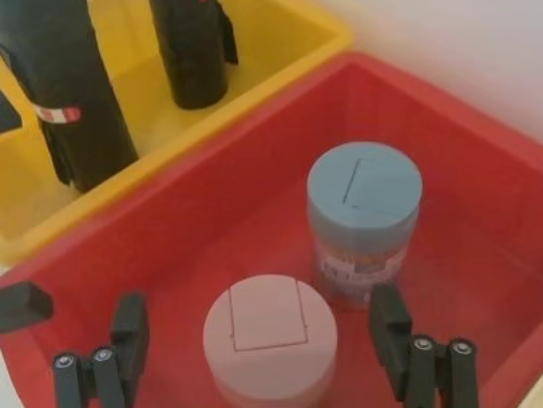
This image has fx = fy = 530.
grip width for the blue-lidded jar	43 millimetres.
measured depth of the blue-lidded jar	226 millimetres.
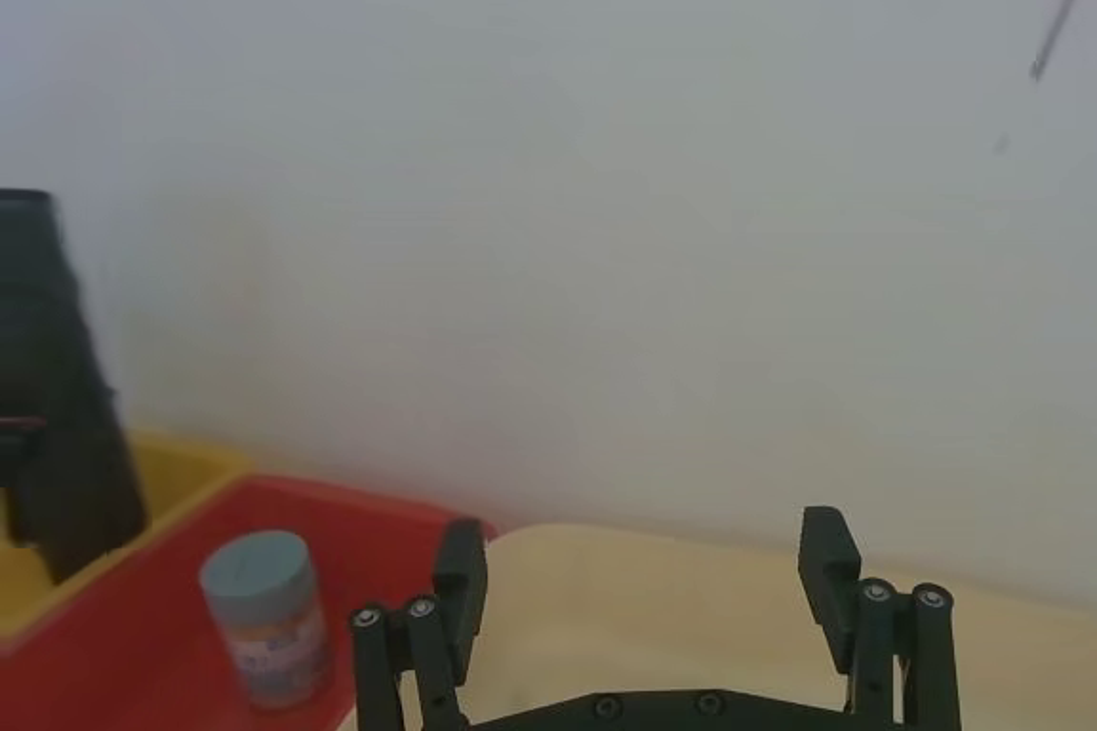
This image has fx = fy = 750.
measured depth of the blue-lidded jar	356 millimetres.
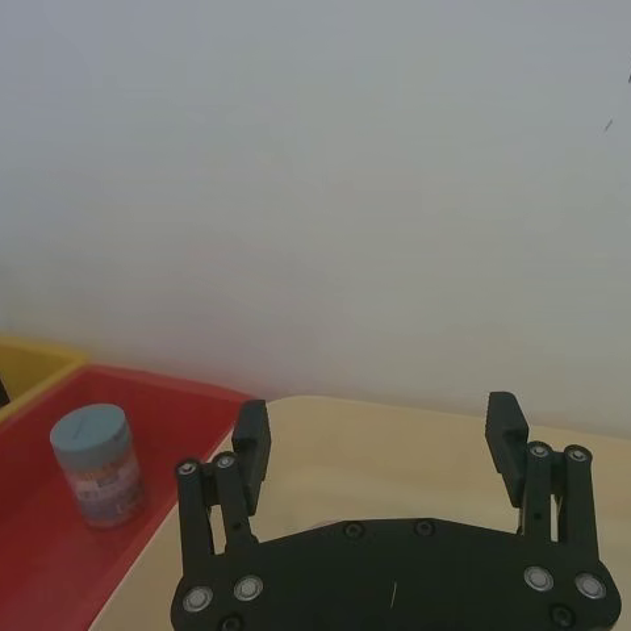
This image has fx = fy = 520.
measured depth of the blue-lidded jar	347 millimetres.
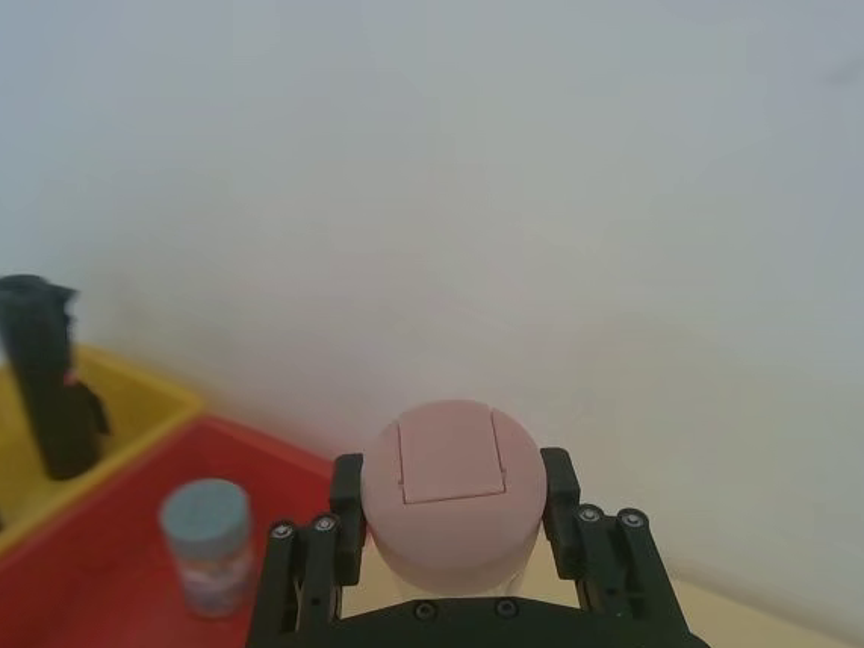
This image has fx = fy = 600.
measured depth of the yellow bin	479 millimetres.
